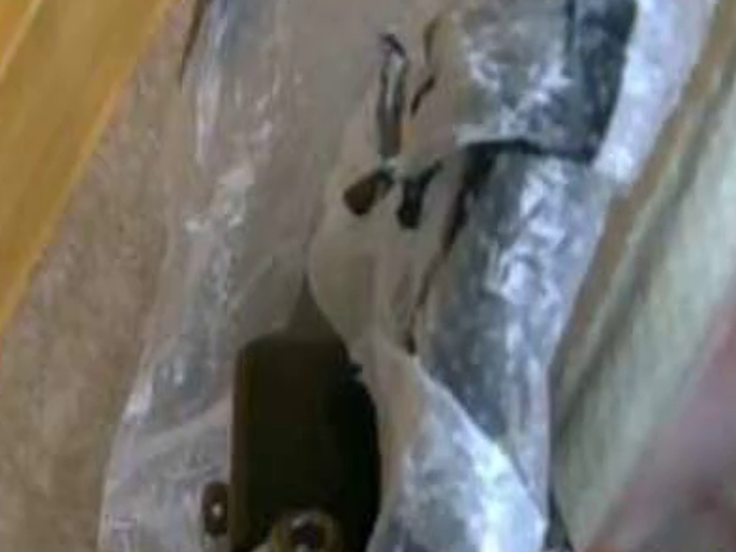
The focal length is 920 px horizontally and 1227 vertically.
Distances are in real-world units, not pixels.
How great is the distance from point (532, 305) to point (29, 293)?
0.342 meters

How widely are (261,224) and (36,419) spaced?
0.271 meters

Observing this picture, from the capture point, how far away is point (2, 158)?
1.126 ft

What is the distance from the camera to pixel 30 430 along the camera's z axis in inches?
14.86

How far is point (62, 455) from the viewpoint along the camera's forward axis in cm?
37.6

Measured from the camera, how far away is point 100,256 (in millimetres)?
400

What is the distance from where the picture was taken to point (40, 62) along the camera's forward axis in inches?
13.68

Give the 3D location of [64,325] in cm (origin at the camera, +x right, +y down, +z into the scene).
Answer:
(-13.4, 1.7, 39.0)

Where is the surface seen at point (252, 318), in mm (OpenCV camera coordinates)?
(-18, 5, 141)

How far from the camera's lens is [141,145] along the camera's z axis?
414 mm

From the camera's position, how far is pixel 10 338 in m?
0.388

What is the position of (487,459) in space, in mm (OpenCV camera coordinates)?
(11, 14, 91)

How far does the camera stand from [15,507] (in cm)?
36.8

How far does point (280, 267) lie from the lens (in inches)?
5.54
